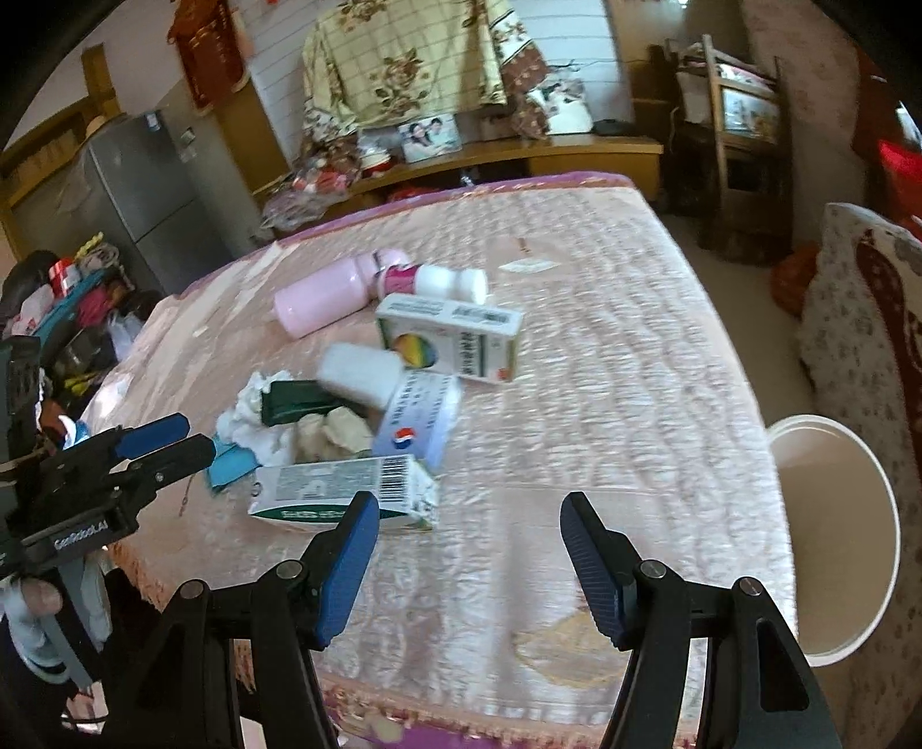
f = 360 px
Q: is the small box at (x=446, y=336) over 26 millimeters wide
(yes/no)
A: yes
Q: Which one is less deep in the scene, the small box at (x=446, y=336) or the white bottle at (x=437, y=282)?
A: the small box
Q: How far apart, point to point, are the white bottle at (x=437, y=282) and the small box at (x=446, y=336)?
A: 110 millimeters
